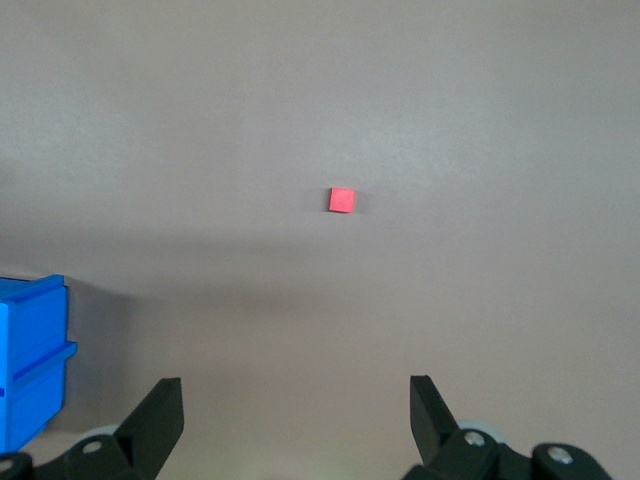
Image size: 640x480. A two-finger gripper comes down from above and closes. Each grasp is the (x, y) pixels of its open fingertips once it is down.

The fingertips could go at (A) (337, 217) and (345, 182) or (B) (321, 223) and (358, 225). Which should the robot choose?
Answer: A

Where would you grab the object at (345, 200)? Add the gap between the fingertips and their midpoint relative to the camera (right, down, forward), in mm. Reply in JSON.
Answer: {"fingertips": [[323, 198], [359, 202]], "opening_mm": 56, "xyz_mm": [30, -65, 614]}

